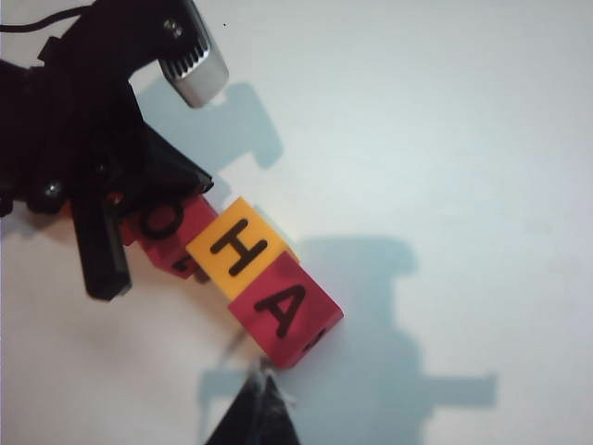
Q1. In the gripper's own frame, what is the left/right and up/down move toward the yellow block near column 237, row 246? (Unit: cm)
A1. left by 3.6 and down by 7.5

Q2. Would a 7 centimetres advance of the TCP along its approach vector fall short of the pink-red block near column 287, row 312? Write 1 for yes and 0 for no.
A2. 1

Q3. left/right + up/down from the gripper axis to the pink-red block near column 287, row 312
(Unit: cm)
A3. left by 0.2 and down by 9.9

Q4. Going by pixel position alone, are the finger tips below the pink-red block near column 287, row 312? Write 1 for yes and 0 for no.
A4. 1

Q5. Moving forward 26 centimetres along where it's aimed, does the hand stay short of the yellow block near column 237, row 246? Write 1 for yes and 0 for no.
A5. 0

